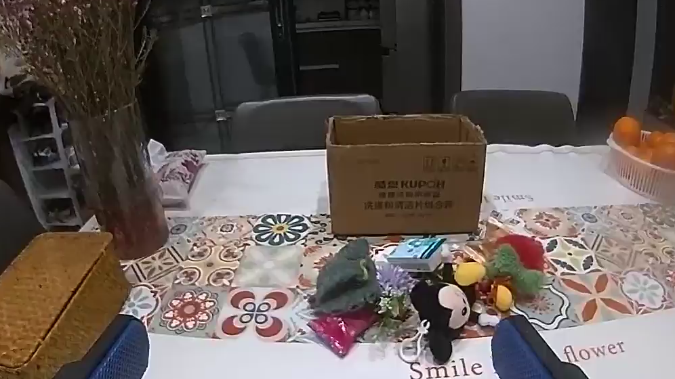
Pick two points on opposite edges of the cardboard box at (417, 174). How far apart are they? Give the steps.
Physical size: about 23.0 cm
Edges: (328, 176), (484, 173)
Size in the image = sqrt((484 - 328)^2 + (176 - 173)^2) = 156 px
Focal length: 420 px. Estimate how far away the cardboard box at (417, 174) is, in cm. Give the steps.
Depth = focal length * physical size / size in the image = 420 * 23.0 / 156 = 61.9 cm
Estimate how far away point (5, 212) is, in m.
0.765
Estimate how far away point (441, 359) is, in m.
0.416
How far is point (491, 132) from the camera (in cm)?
97.2
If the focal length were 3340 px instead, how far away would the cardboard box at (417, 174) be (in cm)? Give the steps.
Depth = focal length * physical size / size in the image = 3340 * 23.0 / 156 = 492.4 cm
